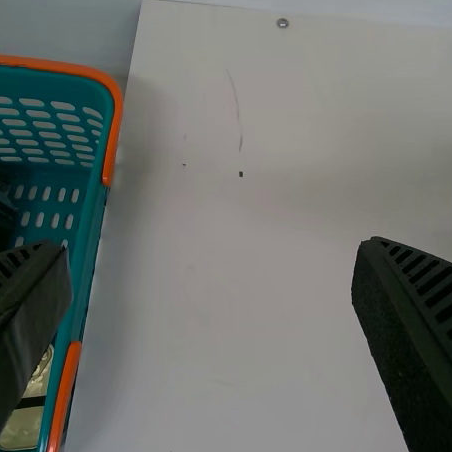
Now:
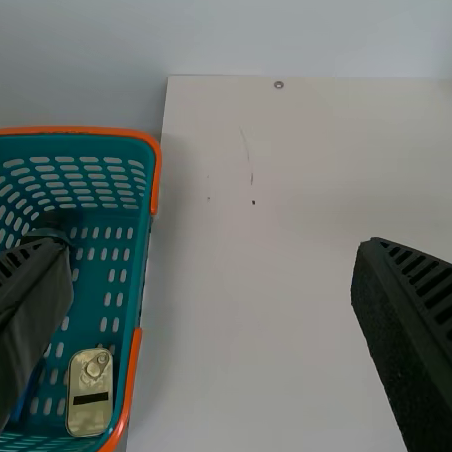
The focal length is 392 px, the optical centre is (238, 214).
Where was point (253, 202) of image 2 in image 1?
[240, 173]
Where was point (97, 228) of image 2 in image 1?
[49, 188]
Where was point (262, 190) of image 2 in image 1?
[252, 158]
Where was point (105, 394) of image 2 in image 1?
[42, 399]
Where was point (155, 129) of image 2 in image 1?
[122, 68]
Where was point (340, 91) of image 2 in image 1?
[358, 38]
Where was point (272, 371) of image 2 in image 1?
[250, 393]
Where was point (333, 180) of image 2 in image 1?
[342, 151]
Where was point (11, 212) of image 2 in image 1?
out of view
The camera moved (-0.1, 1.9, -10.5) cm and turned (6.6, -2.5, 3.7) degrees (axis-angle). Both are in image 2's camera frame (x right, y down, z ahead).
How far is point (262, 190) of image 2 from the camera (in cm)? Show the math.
Same point in image 1: (252, 158)
Lens distortion: small
With the camera's turn undone = (252, 158) rotated by (-6.6, 2.5, -3.7) degrees = (267, 202)
Shift in y = 202 - 190 = 12 px
Pixels from centre = 202 - 214 = -12 px
Depth = (focal length × move down - pixels from centre × move ahead) / shift = (392 × 1.9 - (-12) × (-10.5)) / 12 = (744.8 - 126) / 12 = 618.8 / 12 = 51.6 cm
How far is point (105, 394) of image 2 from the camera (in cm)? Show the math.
Same point in image 1: (42, 399)
Lens distortion: small
With the camera's turn undone = (42, 399) rotated by (-6.6, 2.5, -3.7) degrees = (65, 466)
Shift in y = 466 - 394 = 72 px
Pixels from centre = 466 - 214 = 252 px
Depth = (focal length × move down - pixels from centre × move ahead) / shift = (392 × 1.9 - 252 × (-10.5)) / 72 = (744.8 - (-2646)) / 72 = 3390.8 / 72 = 47.1 cm
